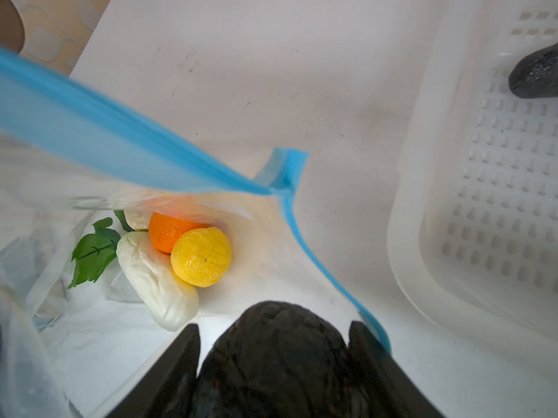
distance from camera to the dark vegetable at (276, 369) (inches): 3
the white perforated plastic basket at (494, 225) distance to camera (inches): 7
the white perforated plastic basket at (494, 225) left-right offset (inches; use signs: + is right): +7
